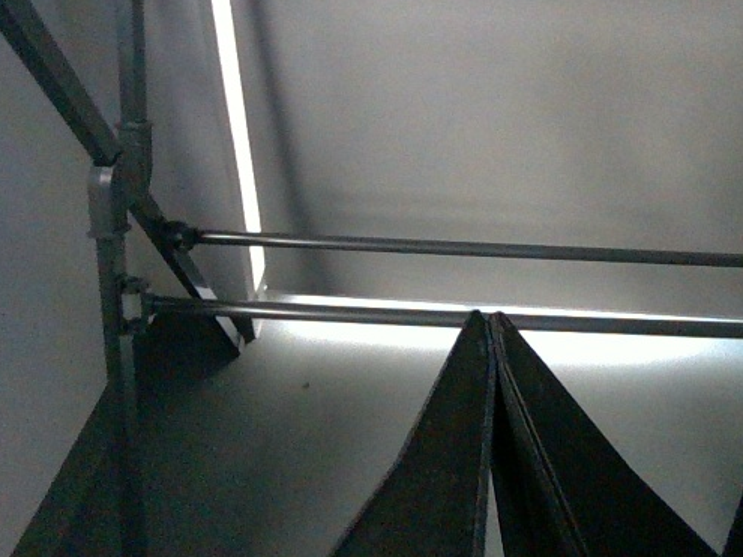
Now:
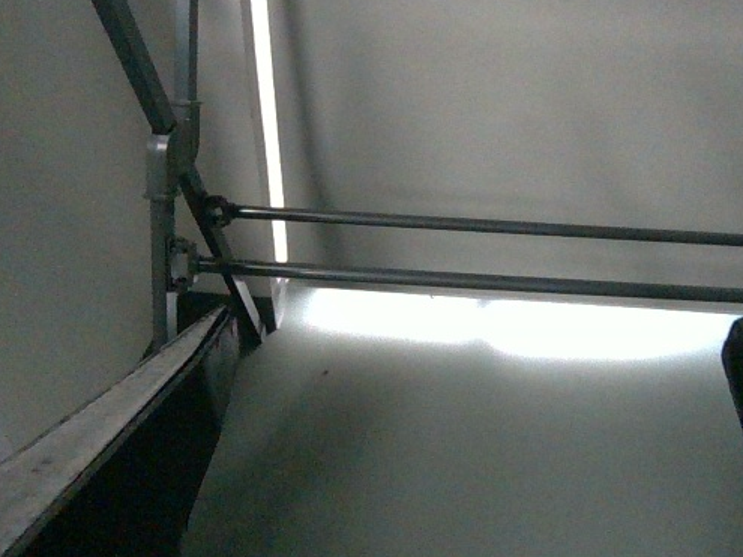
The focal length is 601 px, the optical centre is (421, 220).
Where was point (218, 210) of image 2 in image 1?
[178, 236]
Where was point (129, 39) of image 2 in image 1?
[54, 66]
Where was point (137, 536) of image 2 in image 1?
on the gripper
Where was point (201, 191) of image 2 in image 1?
[159, 217]
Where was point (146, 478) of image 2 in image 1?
on the gripper
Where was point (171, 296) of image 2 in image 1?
[125, 339]
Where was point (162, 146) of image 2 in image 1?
[106, 178]
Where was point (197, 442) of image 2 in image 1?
on the gripper
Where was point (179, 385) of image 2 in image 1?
on the gripper
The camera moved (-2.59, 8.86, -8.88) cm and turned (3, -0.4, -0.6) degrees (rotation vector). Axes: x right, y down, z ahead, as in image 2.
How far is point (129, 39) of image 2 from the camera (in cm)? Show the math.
Match in image 1: (54, 66)
Lens distortion: small
Without the rotation = (54, 66) rotated by (-3, 0.4, 0.6) degrees = (66, 96)
Parallax in x = 66 − 129 = -63 px
Pixels from centre = 66 − 421 = -355 px
Depth = (focal length × move right − pixels from centre × move ahead) ÷ parallax = (601 × (-2.59) − (-355) × (-8.88)) ÷ (-63) = (-1556.59 − 3152.4) ÷ (-63) = -4708.99 ÷ (-63) = 74.7 cm
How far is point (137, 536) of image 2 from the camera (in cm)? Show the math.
Match in image 1: it moves with the camera, so can't triangulate
Depth ≈ 7.2 cm
